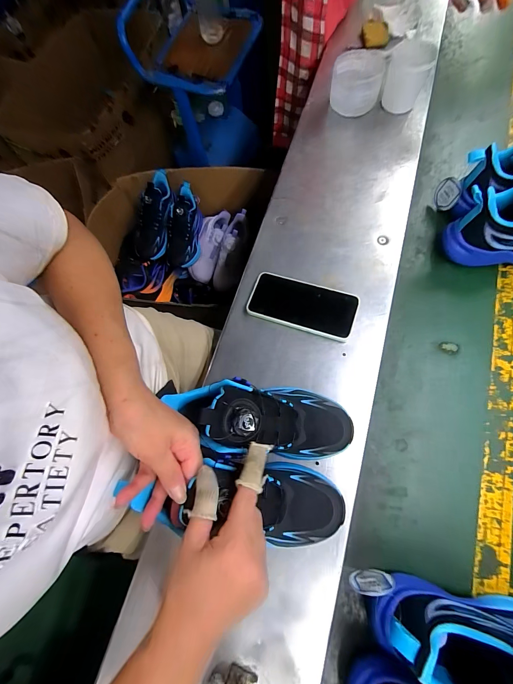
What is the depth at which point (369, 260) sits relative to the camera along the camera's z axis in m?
0.474

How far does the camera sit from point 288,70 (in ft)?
2.361

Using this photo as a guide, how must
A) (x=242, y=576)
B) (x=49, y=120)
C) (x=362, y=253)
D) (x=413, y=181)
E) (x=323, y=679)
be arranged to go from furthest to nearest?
(x=49, y=120), (x=413, y=181), (x=362, y=253), (x=323, y=679), (x=242, y=576)

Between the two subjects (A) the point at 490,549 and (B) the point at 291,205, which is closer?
(A) the point at 490,549

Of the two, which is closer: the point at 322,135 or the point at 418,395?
the point at 418,395

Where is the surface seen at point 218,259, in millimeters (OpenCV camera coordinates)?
(-114, -246, 869)

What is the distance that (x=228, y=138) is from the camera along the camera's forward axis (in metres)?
1.263

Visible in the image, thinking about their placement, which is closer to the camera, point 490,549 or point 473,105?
point 490,549

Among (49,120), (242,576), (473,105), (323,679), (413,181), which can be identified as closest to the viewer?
(242,576)

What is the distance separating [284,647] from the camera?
0.327m

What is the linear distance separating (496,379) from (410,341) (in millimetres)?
123

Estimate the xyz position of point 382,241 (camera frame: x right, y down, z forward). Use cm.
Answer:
(20.9, -16.6, 48.3)

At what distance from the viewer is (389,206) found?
0.505 meters

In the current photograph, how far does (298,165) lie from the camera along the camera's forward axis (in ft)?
1.794

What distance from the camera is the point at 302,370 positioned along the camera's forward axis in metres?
0.422

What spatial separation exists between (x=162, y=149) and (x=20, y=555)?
1399mm

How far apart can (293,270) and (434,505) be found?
14.88 inches

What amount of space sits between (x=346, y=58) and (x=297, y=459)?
717 mm

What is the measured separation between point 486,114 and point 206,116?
1.085 metres

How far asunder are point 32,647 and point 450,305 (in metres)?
1.570

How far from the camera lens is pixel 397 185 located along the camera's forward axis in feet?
1.709

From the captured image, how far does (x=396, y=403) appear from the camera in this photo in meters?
0.420

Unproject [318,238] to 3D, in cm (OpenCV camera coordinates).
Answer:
(10.5, -17.6, 49.9)
